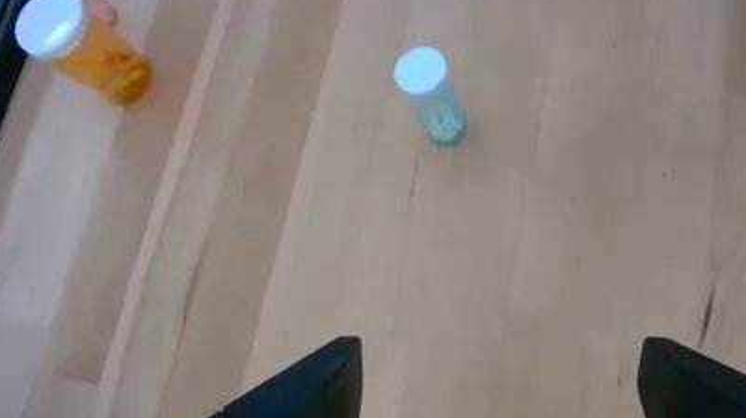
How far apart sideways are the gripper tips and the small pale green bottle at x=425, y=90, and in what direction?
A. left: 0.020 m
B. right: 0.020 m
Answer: A
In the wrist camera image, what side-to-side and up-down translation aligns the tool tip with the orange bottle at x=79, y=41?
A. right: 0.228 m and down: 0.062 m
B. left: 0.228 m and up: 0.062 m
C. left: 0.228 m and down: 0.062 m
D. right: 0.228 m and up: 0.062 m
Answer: B
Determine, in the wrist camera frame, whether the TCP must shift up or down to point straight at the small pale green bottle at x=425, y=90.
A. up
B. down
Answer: A
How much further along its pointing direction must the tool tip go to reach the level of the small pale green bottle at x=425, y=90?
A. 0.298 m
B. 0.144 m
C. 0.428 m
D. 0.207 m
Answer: D
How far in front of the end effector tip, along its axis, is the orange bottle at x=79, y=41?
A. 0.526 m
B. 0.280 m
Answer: B
